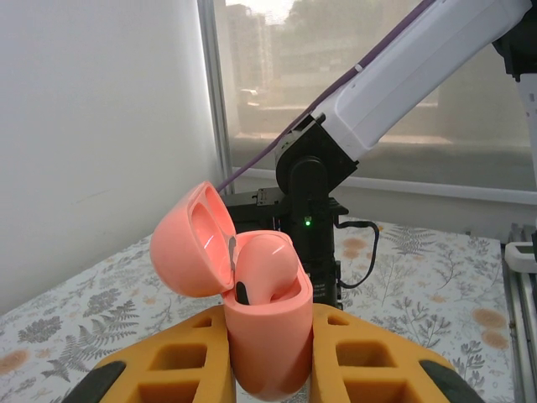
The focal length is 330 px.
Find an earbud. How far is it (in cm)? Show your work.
Location: (267, 260)
Endpoints: (235, 269), (297, 269)
Span in the image = 297 - 235 = 62 px
Real span ~ 1.5 cm
Depth = focal length * real span / span in the image = 330 * 1.5 / 62 = 8.0 cm
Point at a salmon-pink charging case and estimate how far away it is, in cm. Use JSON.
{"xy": [196, 243], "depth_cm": 6.9}
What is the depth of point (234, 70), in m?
0.921
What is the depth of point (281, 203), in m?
0.326
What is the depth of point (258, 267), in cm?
7.6
